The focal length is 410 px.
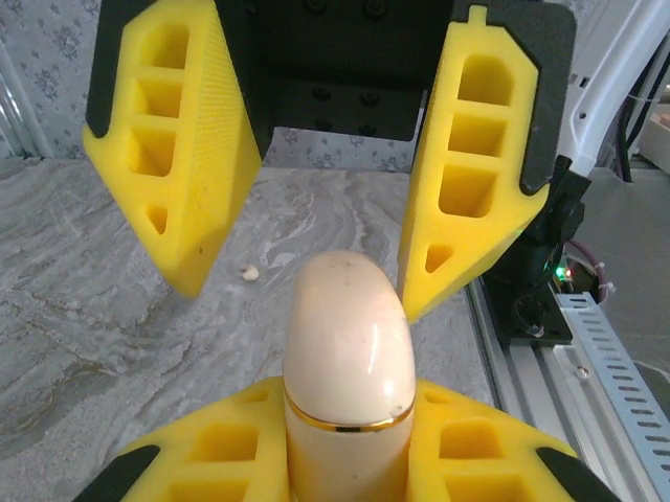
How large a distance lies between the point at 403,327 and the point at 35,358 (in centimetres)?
41.9

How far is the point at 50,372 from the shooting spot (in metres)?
0.356

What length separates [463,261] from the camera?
0.267ft

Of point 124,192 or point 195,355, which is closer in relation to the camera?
point 124,192

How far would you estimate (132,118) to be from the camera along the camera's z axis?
0.089 metres

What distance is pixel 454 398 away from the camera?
0.076 metres

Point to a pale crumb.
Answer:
[248,273]

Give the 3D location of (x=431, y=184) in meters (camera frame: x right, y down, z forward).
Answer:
(0.020, -0.013, 0.083)

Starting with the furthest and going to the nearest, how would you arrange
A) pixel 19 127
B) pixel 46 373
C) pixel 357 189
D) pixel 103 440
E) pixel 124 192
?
pixel 19 127
pixel 357 189
pixel 46 373
pixel 103 440
pixel 124 192

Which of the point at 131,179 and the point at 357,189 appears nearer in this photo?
the point at 131,179

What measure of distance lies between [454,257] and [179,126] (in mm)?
64

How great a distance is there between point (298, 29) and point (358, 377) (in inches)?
4.00

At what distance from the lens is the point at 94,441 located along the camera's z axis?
311 mm

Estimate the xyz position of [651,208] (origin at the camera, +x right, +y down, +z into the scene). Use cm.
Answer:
(47.4, -6.3, 60.4)

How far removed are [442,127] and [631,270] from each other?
0.532 m

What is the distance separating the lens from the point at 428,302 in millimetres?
82

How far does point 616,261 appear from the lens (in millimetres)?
503

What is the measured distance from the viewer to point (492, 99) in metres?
0.092
